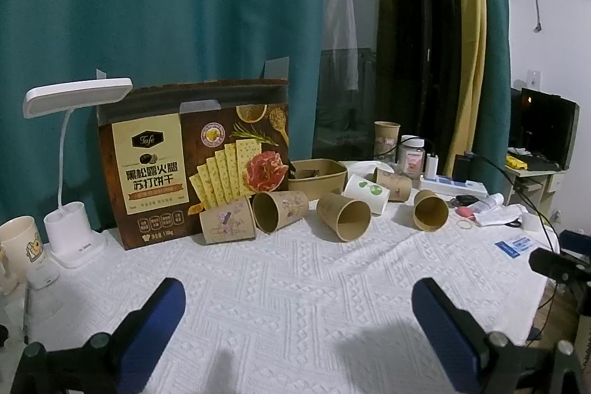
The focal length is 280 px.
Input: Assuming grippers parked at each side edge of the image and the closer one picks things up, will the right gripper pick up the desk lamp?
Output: no
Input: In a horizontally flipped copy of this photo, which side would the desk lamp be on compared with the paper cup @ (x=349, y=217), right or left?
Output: right
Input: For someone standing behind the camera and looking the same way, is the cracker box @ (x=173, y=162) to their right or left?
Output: left
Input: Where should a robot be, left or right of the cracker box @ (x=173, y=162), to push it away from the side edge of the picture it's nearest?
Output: left
